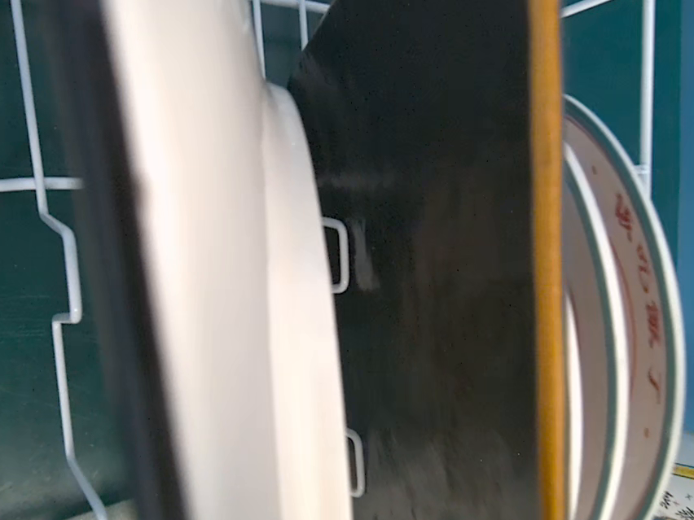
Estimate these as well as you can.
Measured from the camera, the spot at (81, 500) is 22.9 cm away.
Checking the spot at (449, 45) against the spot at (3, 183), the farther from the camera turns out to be the spot at (3, 183).
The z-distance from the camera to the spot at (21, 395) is 21.6 cm.
